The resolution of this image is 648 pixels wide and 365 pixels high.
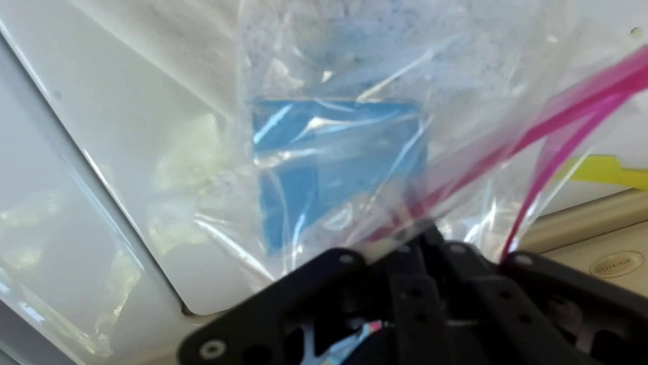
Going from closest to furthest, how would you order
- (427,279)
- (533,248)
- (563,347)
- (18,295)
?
(563,347), (427,279), (18,295), (533,248)

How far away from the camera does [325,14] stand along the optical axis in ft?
0.578

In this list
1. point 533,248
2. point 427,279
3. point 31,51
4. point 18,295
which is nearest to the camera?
point 427,279

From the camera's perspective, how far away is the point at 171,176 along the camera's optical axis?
8.54 inches

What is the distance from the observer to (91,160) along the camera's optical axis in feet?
0.664

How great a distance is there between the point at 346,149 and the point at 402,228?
0.214ft

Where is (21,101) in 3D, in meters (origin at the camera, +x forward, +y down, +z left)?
(0.179, -0.035, 0.132)

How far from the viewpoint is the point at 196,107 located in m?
0.194

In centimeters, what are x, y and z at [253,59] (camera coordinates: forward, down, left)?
(18.2, -5.6, 3.2)

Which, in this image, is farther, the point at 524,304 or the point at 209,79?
the point at 209,79

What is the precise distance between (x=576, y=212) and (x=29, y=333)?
0.476 metres

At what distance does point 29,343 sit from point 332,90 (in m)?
0.347

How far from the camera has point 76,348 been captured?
27.9cm

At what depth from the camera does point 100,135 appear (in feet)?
0.639

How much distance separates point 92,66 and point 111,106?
1.9 cm

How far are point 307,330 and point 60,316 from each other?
23.1 centimetres

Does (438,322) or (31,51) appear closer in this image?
(438,322)

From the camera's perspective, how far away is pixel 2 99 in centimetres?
17.7

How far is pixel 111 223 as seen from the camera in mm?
228

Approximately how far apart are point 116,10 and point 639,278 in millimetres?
396

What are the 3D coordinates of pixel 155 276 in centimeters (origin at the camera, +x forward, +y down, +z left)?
(26.2, 6.1, 10.9)

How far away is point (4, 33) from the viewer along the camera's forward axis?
0.162 metres

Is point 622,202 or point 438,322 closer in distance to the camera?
point 438,322
